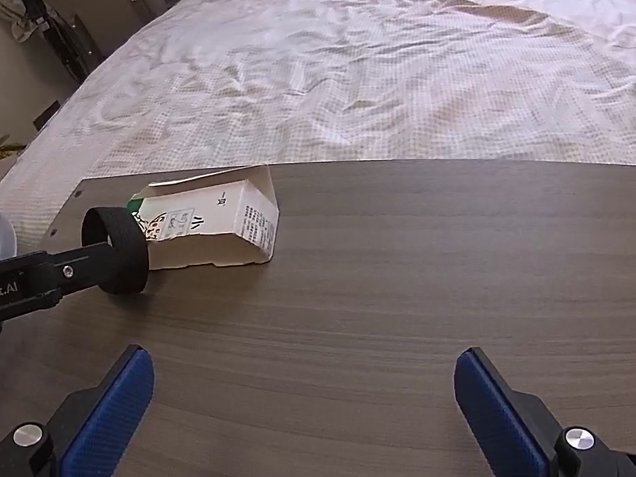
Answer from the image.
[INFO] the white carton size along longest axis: 74 mm.
